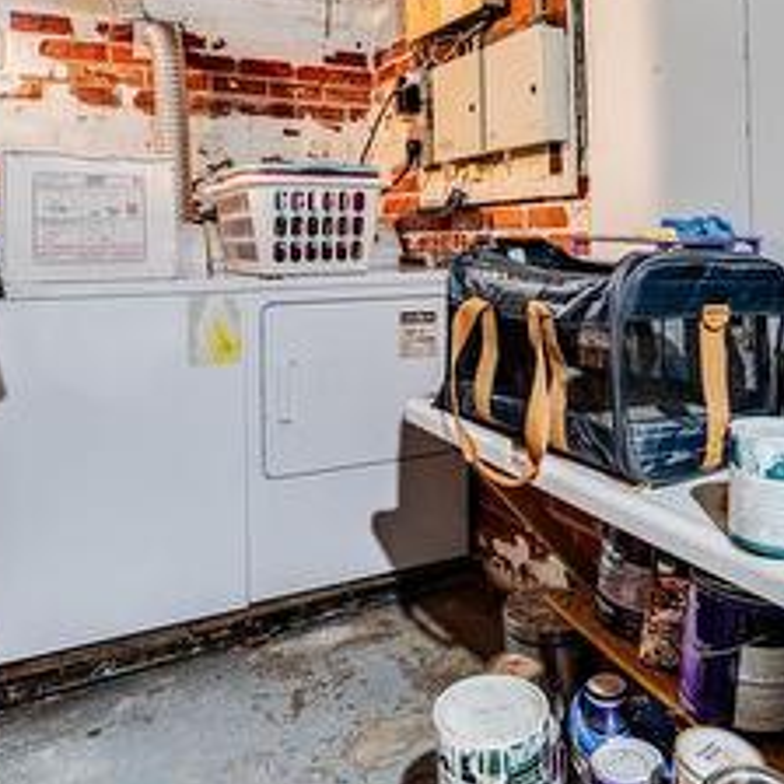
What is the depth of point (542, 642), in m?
1.641
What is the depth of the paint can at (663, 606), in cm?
134.2
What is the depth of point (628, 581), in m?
1.468
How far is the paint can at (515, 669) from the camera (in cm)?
154.8
